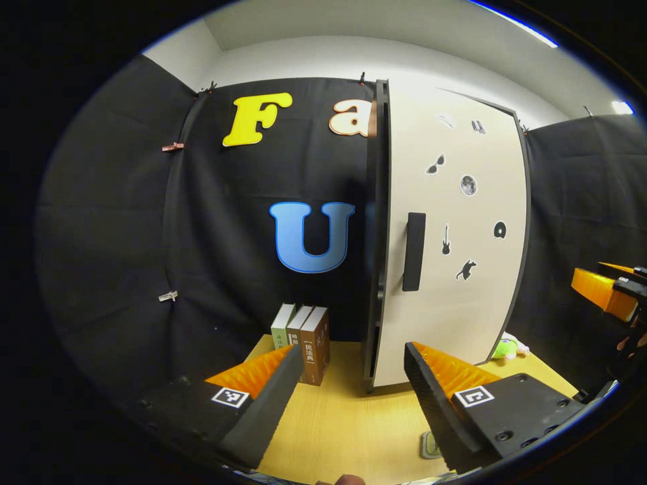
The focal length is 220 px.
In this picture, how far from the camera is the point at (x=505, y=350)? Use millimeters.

Around 473 mm.

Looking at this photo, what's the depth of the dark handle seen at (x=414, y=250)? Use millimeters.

Roughly 353 mm from the viewpoint.

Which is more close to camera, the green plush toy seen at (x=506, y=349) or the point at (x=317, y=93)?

The closer one is the green plush toy seen at (x=506, y=349).

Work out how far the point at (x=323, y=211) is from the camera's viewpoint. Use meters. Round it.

Approximately 0.82 m.

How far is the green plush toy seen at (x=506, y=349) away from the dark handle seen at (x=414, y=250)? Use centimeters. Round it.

It's about 66 cm.

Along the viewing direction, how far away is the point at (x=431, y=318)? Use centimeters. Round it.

Roughly 38 cm.

